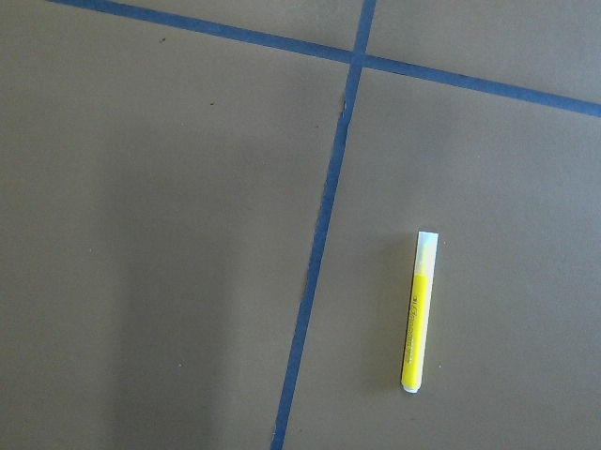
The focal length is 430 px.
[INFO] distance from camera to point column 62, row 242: 0.357 metres
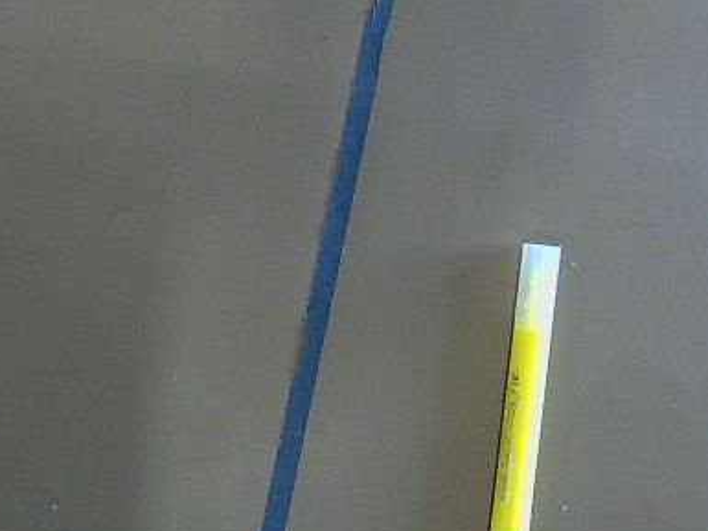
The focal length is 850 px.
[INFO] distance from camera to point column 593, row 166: 0.367 metres
